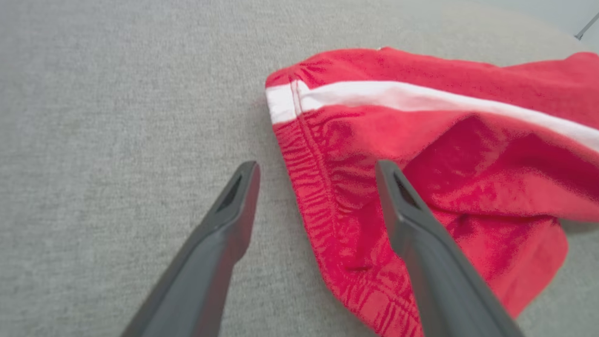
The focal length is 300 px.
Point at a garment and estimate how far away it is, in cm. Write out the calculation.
Location: (452, 159)
Edges: (433, 57), (528, 303)
Size in the image = √((528 - 433)² + (303 - 57)²) = 264 px
Real size ≈ 13.9 cm
Depth = focal length × real size / size in the image = 300 × 13.9 / 264 = 15.8 cm
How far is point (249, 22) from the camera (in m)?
0.243
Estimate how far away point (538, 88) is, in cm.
15.9
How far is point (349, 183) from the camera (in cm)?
13.7
